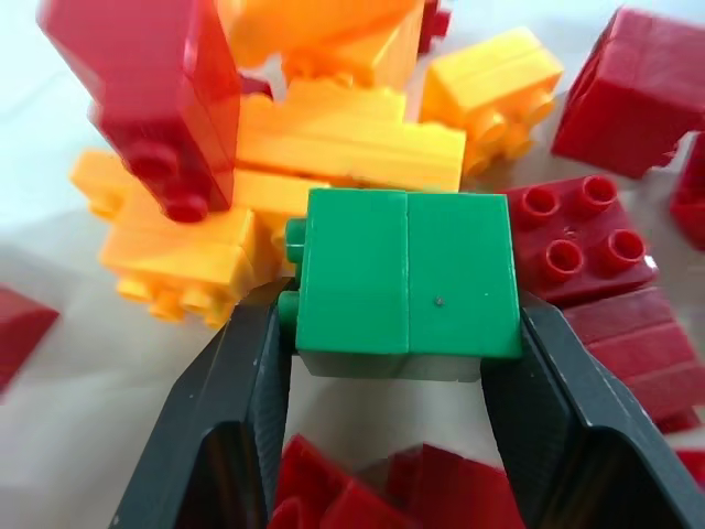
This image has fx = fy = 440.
Need depth of the green block at <402, 284> from the camera. In centimetres, please. A rough figure will do. Spell it out.
Answer: eight centimetres
Need depth of point <142, 241> from the camera. In centimetres, please. A rough figure will do. Spell it out.
Answer: nine centimetres
Need depth of point <218, 184> from the camera. In centimetres, please. A rough figure will do. Spell it out.
Answer: nine centimetres
Need depth of point <22, 303> from the camera. In centimetres, please. A rough figure will do. Spell it out.
Answer: twelve centimetres
Need depth of point <690, 397> from the camera. In centimetres, please. A rough figure will do. Spell it out.
Answer: nine centimetres
Need depth of point <198, 138> from the camera. In centimetres, please. A rough figure will do. Spell it out.
Answer: eight centimetres
